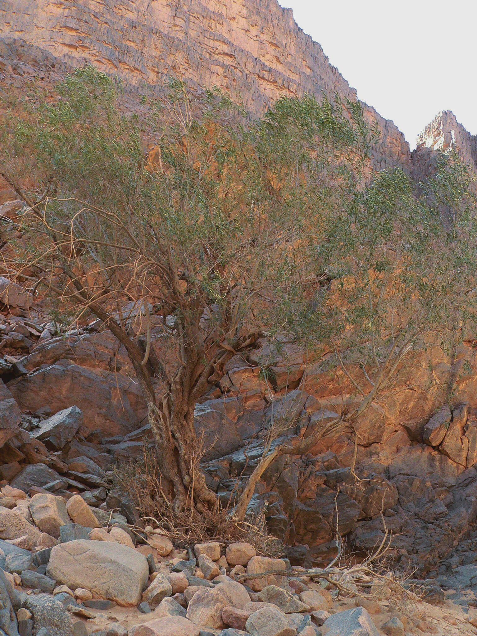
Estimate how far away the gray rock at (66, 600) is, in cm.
498.0
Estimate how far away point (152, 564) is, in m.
6.707
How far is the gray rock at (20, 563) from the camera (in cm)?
539.1
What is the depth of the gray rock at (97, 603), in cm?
527.7
